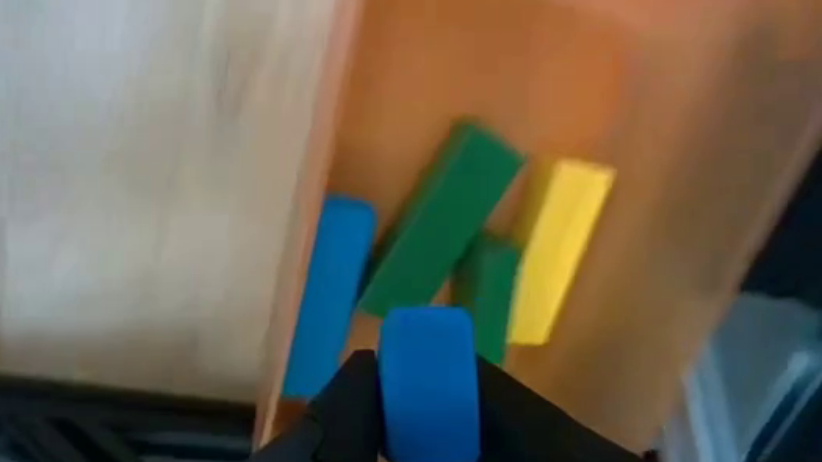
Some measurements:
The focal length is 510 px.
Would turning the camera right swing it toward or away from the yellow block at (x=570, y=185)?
Toward.
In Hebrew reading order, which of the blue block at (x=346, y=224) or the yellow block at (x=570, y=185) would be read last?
The blue block.
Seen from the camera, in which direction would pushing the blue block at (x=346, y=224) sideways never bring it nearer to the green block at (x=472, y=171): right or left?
Left.
